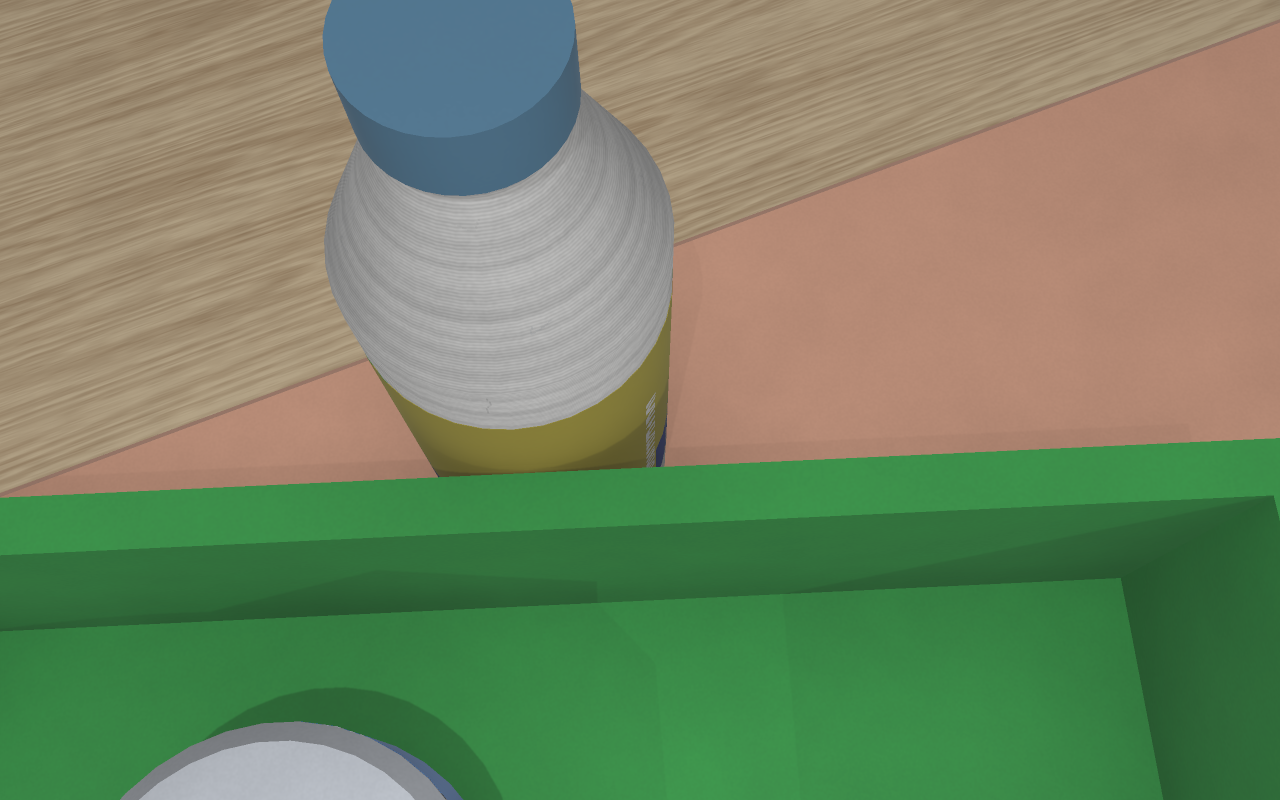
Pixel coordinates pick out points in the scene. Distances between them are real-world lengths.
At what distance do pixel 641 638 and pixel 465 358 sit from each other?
4.78 inches

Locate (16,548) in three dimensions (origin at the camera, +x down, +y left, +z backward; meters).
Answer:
(0.026, 0.110, -0.206)

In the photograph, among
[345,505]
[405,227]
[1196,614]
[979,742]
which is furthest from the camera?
[979,742]

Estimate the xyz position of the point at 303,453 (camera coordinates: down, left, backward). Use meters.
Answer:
(0.013, 0.084, -0.291)

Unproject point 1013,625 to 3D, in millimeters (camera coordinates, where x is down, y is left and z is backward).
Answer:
(53, -87, -272)

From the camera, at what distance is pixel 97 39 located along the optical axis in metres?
1.229

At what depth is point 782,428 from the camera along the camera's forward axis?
0.958ft

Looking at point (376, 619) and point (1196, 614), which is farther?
point (376, 619)

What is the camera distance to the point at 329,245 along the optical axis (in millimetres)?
180

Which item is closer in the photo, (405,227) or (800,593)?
(405,227)

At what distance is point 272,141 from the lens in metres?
1.183

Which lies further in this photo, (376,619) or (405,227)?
(376,619)

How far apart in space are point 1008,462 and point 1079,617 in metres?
0.082

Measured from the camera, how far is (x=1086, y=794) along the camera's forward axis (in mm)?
259

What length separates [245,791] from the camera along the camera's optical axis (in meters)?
0.227

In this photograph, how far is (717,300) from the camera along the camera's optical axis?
305 millimetres

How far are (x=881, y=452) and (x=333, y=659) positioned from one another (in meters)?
0.141

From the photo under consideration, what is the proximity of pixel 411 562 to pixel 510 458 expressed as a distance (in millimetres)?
37

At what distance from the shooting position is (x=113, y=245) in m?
1.143

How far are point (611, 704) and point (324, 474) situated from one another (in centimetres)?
9.1

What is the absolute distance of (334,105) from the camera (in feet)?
3.929

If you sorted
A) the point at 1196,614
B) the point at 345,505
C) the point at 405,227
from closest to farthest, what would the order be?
the point at 405,227 → the point at 345,505 → the point at 1196,614

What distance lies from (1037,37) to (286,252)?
80.2 centimetres
